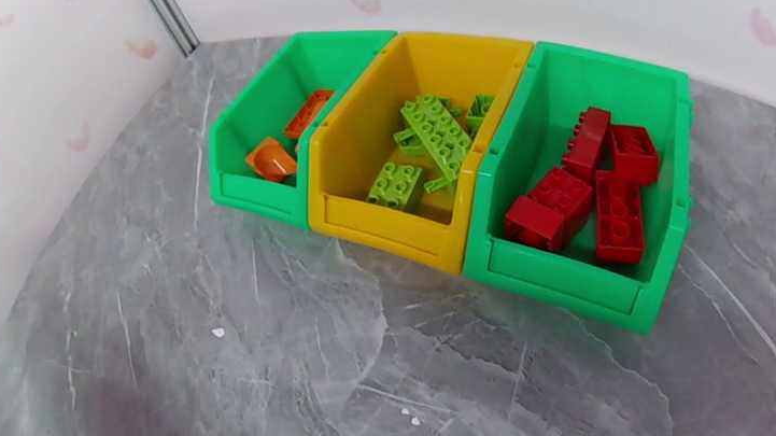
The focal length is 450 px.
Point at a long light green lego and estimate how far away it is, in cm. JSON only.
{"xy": [426, 115], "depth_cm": 34.6}
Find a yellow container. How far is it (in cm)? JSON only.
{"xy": [456, 67], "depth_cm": 35.2}
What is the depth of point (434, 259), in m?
0.281
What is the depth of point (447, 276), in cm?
31.3
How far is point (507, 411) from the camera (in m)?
0.255
